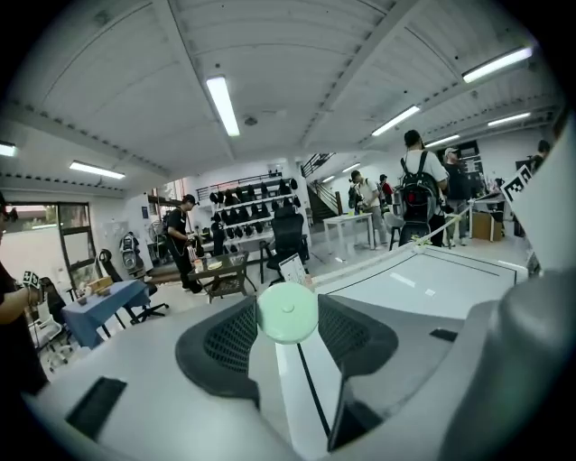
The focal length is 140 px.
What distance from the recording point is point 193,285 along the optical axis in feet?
6.76

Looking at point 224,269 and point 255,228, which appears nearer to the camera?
point 224,269

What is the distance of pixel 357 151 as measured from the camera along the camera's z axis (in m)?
3.85

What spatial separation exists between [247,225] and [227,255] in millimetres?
1394

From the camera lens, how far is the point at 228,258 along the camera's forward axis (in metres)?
1.60

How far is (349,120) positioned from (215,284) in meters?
4.15

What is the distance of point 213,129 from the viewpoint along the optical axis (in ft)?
6.65

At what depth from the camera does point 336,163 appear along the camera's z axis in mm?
5093

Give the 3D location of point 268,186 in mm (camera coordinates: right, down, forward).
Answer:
(-450, -1029, 3065)

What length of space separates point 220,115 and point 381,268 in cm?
229.8

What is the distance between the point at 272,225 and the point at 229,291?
115.6cm

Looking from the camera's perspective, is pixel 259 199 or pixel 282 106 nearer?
pixel 282 106

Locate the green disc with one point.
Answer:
[286,311]

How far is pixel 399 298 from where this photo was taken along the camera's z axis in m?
0.29

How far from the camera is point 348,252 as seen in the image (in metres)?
2.76

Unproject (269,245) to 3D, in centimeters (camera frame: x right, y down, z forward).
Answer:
(-30.0, 25.0, 218.5)

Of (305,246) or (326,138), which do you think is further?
(326,138)

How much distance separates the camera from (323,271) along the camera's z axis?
2.23 metres
